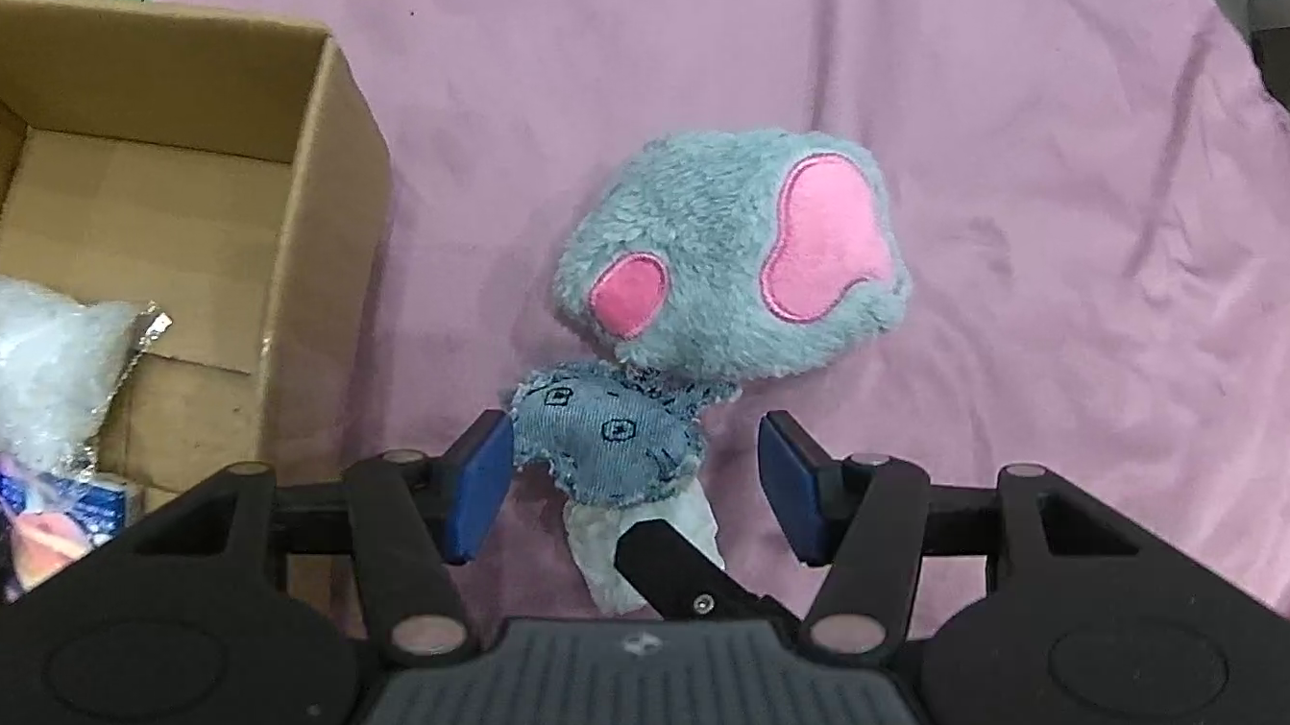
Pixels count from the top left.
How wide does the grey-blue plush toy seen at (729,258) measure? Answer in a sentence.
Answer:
The breadth of the grey-blue plush toy seen at (729,258) is about 6.3 centimetres.
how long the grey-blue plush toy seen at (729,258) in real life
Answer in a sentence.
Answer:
From one end to the other, the grey-blue plush toy seen at (729,258) is roughly 9.2 centimetres.
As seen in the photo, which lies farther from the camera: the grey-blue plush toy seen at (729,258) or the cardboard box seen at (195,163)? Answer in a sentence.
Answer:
Depth comparison of the grey-blue plush toy seen at (729,258) and the cardboard box seen at (195,163): the farther is the cardboard box.
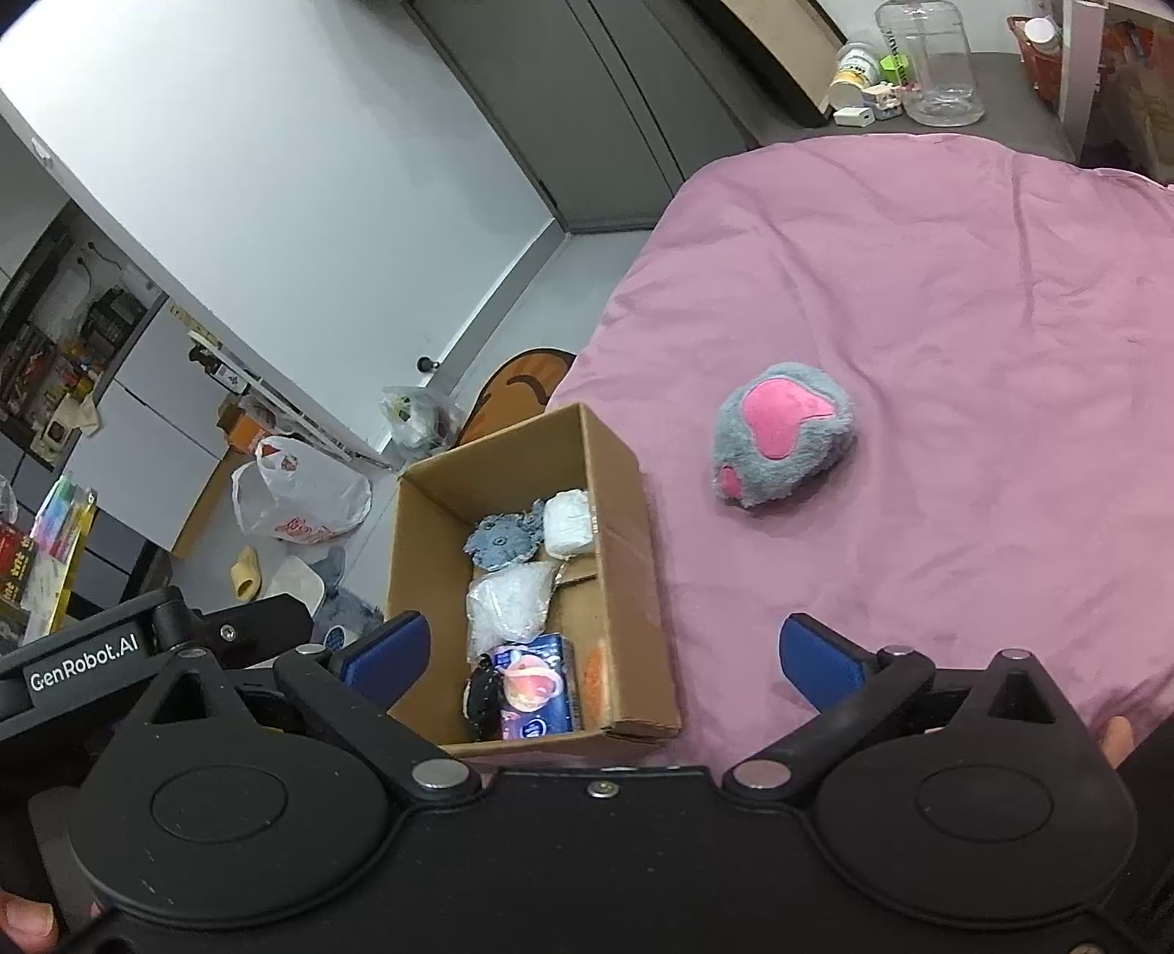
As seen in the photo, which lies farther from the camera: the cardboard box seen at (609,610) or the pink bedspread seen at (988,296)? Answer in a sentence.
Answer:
Depth comparison of the cardboard box seen at (609,610) and the pink bedspread seen at (988,296): the farther is the pink bedspread.
